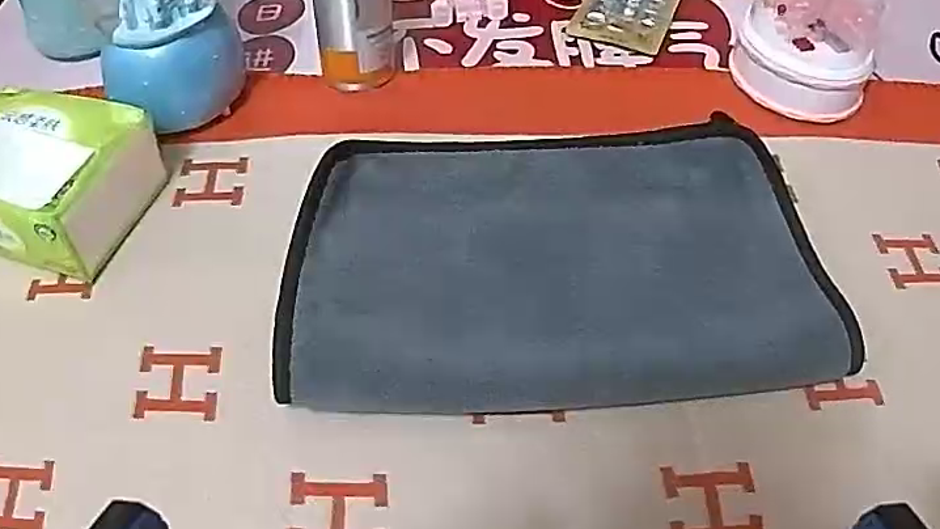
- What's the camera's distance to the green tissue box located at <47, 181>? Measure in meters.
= 0.398
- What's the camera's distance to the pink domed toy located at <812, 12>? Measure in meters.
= 0.496
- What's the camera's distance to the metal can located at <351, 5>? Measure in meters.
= 0.496
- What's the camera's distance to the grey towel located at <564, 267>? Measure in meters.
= 0.433
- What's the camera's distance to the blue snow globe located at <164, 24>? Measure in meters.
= 0.469
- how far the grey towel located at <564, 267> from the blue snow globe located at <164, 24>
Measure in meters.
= 0.299
